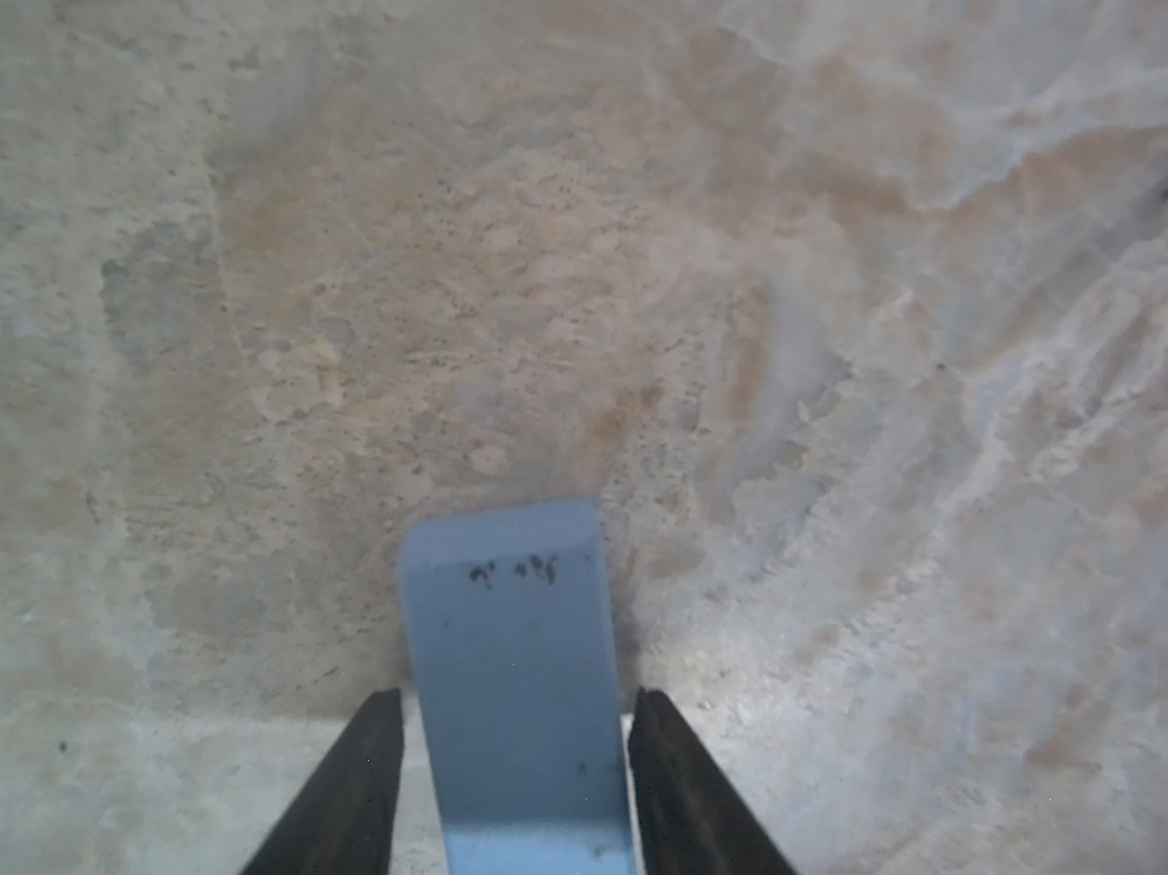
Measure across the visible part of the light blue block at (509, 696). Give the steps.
Actual span ≈ 2.8 cm
Edges: (420, 707), (617, 685)
Apparent span = sqrt((617 - 420)^2 + (707 - 685)^2) = 198 px
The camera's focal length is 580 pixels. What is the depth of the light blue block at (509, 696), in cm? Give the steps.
Distance = focal length * actual span / apparent span = 580 * 2.8 / 198 = 8.2 cm
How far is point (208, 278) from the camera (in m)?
0.086
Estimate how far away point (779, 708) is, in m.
0.103
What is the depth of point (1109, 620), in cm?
10.1
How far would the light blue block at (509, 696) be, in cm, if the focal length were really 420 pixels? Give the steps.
Distance = focal length * actual span / apparent span = 420 * 2.8 / 198 = 5.9 cm
